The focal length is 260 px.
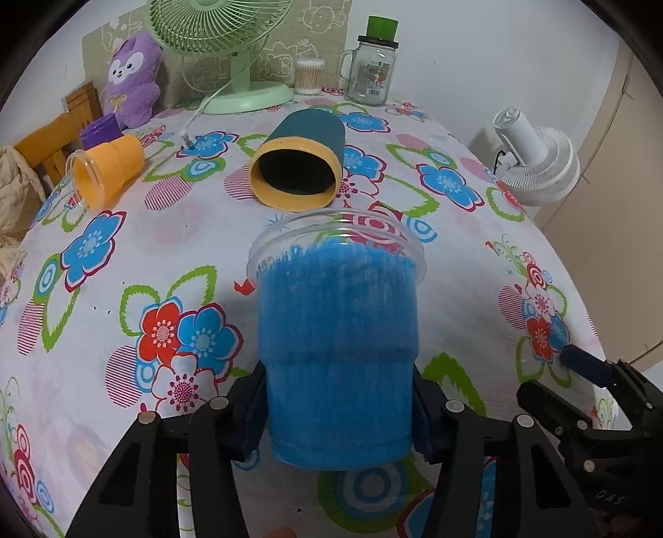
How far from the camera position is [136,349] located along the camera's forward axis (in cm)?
11.5

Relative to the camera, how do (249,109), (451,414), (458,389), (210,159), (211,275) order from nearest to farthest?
(451,414), (458,389), (211,275), (210,159), (249,109)

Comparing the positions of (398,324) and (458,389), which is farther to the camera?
(458,389)

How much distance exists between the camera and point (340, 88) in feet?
1.43

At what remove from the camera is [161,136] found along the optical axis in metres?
0.26

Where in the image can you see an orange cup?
[105, 169]

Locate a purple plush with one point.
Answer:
[130, 78]

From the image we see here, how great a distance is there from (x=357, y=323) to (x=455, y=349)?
0.09 metres

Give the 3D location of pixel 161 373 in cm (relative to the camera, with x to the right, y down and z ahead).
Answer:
(-9.5, 4.7, 11.1)

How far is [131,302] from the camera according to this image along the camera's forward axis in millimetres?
129

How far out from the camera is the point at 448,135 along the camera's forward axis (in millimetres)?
347

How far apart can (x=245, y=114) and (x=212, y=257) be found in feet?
0.95

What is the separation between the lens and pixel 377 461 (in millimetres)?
71

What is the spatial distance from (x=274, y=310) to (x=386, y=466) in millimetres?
94

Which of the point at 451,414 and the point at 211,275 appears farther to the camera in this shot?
the point at 211,275

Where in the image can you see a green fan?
(223,45)

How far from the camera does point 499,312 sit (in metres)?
0.16

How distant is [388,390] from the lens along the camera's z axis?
7.9 centimetres

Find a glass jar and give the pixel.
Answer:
[370, 66]

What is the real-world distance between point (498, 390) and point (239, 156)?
0.30 metres

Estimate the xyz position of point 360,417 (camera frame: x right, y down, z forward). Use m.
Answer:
(0.008, 0.041, 0.074)
